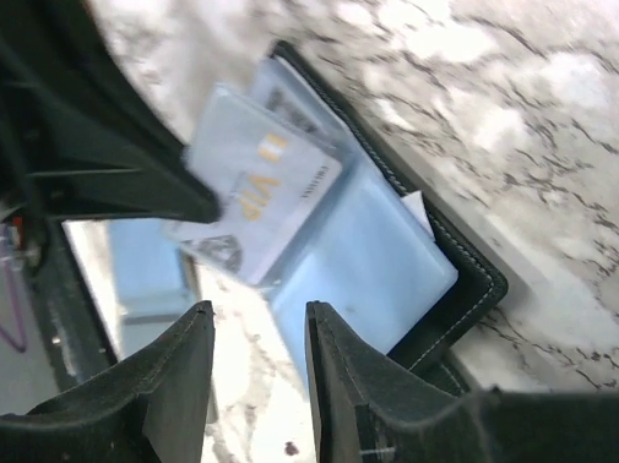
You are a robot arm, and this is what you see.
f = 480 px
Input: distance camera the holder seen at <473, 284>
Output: approximately 163 mm
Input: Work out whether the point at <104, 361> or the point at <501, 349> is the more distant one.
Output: the point at <104, 361>
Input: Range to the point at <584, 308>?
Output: approximately 152 mm
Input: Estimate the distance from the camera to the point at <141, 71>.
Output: approximately 338 mm
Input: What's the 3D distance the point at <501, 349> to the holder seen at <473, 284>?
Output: approximately 27 mm
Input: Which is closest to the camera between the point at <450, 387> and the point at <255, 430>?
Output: the point at <450, 387>
